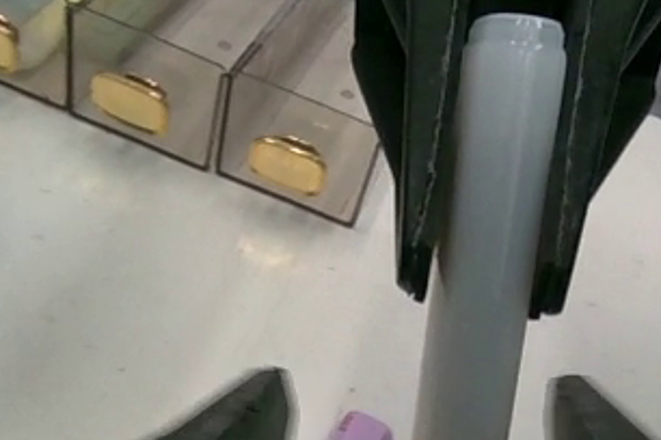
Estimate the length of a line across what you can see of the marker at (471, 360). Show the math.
Real size ≈ 1.5 cm
Edges: (423, 355), (518, 366)
Size in the image = √((518 - 423)² + (366 - 355)²) = 96 px
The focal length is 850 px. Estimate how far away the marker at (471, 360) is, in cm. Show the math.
Depth = focal length × real size / size in the image = 850 × 1.5 / 96 = 13.3 cm
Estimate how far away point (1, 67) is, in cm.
41.9
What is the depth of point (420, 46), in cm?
13.1
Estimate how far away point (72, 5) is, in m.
0.40
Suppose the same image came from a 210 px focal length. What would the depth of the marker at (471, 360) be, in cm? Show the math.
Depth = focal length × real size / size in the image = 210 × 1.5 / 96 = 3.3 cm
